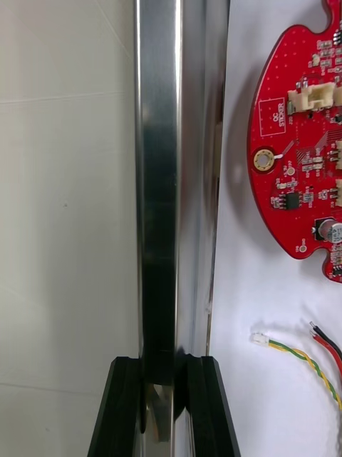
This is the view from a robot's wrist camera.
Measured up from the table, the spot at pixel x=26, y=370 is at 0 cm.
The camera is 10 cm above the table.
